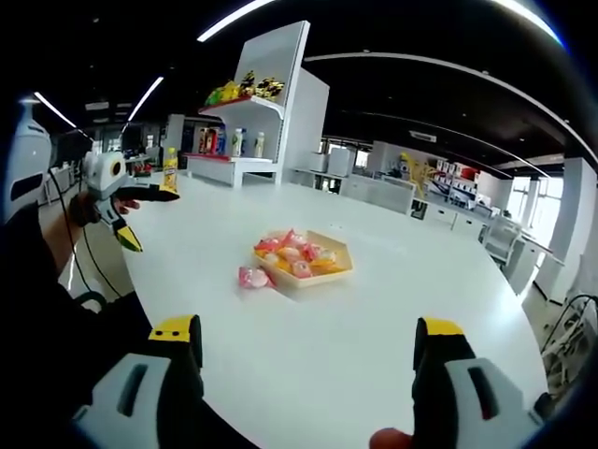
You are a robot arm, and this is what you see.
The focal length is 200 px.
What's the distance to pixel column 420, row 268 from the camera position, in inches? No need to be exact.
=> Approx. 18 in.
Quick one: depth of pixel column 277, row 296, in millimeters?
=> Approx. 305 mm.
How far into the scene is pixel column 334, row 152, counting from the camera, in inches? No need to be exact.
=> Approx. 101 in.
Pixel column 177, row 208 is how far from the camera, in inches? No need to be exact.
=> Approx. 24 in.
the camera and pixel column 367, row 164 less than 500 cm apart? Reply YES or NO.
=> NO.
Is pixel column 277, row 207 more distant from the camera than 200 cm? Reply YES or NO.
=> NO.
